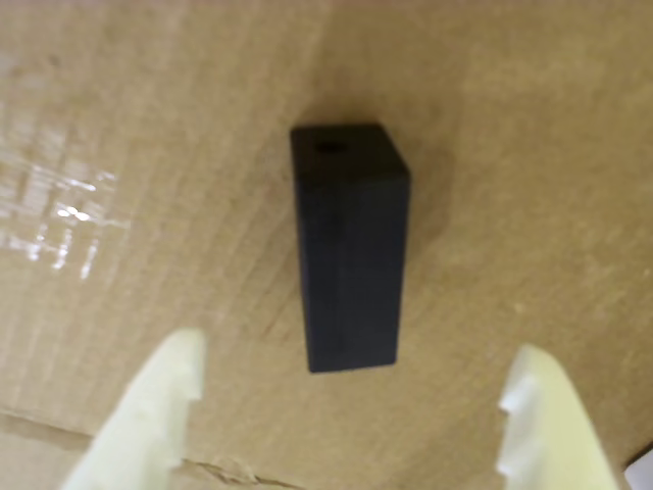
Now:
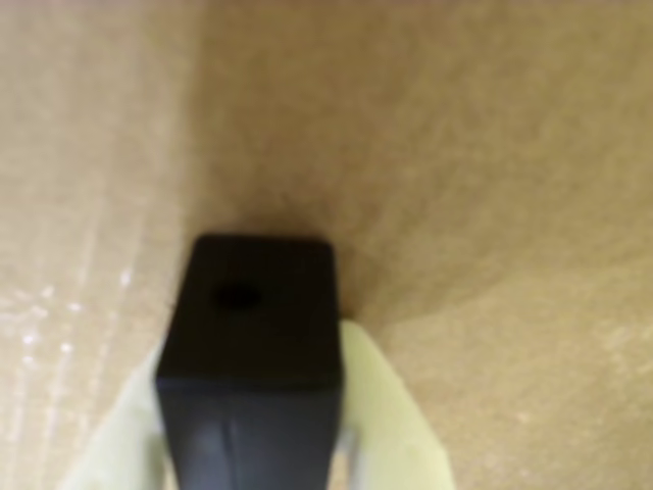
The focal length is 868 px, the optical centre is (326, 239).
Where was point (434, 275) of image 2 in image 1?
[467, 169]
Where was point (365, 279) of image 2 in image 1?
[420, 168]
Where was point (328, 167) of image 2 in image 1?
[407, 74]
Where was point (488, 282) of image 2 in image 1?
[504, 179]
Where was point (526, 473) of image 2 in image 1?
[517, 366]
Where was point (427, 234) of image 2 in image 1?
[466, 134]
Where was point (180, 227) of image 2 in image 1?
[301, 113]
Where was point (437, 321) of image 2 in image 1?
[465, 210]
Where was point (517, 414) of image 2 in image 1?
[515, 305]
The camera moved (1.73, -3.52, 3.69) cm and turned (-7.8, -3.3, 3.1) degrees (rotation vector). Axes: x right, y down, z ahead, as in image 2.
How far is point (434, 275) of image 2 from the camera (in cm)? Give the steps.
Same point in image 1: (467, 169)
Lens distortion: small
Without the rotation = (467, 169) rotated by (7.8, 3.3, -3.1) degrees = (515, 37)
Parallax in y = 37 - 275 = -238 px
Pixels from centre = 37 - 239 = -202 px
Depth = (focal length · move down - pixels from centre · move ahead) / parallax = (868 · (-3.52) - (-202) · 3.69) / (-238) = (-3055.36 - (-745.38)) / (-238) = -2309.98 / (-238) = 9.7 cm
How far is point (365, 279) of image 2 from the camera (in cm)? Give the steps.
Same point in image 1: (420, 168)
Lens distortion: small
Without the rotation = (420, 168) rotated by (7.8, 3.3, -3.1) degrees = (466, 39)
Parallax in y = 39 - 279 = -240 px
Pixels from centre = 39 - 239 = -200 px
Depth = (focal length · move down - pixels from centre · move ahead) / parallax = (868 · (-3.52) - (-200) · 3.69) / (-240) = (-3055.36 - (-738)) / (-240) = -2317.36 / (-240) = 9.7 cm
